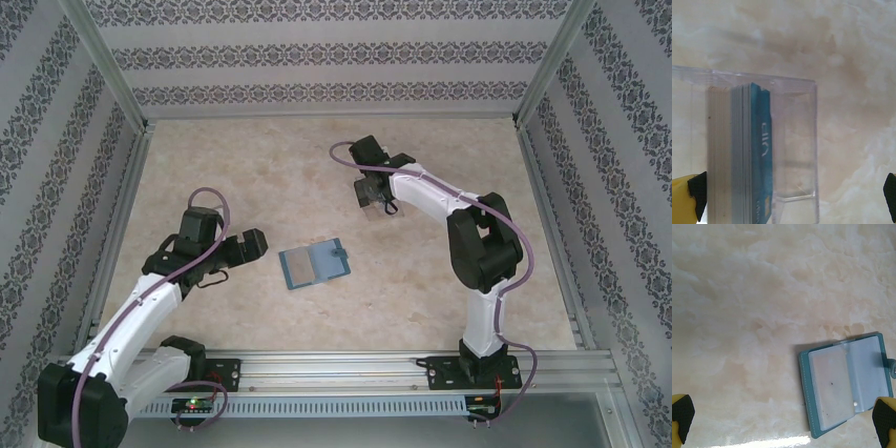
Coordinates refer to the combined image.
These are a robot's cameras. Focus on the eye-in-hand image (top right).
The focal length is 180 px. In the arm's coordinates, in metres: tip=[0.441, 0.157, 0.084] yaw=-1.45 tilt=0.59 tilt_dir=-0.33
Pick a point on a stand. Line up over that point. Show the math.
Stand: pixel (796, 140)
Going straight down, the gripper lands at: (771, 159)
Gap right in the picture ≈ 0.023 m
Gap up in the picture ≈ 0.016 m
Picture right, in the arm's axes = (cos(yaw), sin(yaw)) = (cos(-1.45), sin(-1.45)) = (0.121, -0.993)
Picture up, in the arm's axes = (-sin(yaw), cos(yaw)) = (0.993, 0.121)
Move = gap right × picture right + gap up × picture up = 0.023 × (0.121, -0.993) + 0.016 × (0.993, 0.121) = (0.019, -0.021) m
Target = tip + move = (0.441, 0.157) + (0.019, -0.021) = (0.460, 0.136) m
Length of the move = √(0.019² + (-0.021)²) = 0.028 m
Lined up before moving (within 0.02 m)? 0.028 ≥ 0.02, so no
